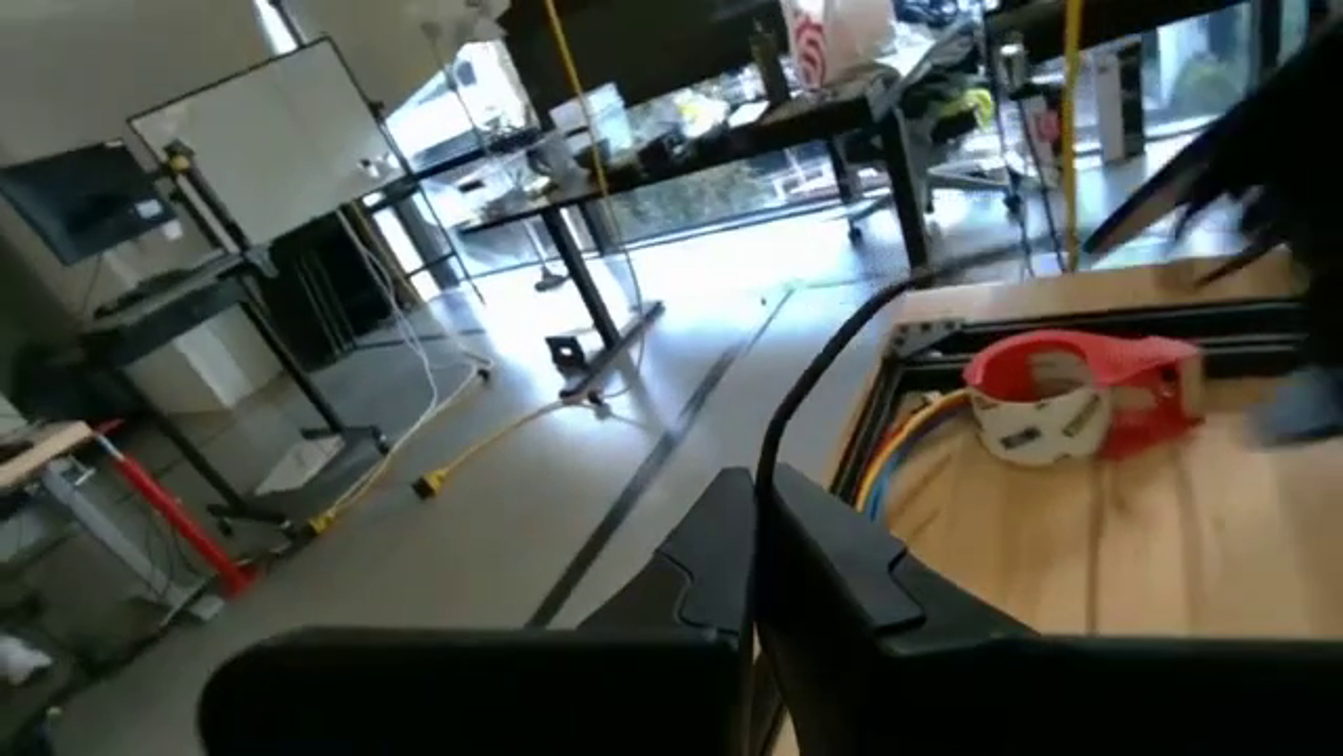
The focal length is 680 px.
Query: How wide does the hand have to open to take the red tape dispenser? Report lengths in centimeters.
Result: 8.3
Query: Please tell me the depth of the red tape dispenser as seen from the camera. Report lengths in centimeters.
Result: 42.5
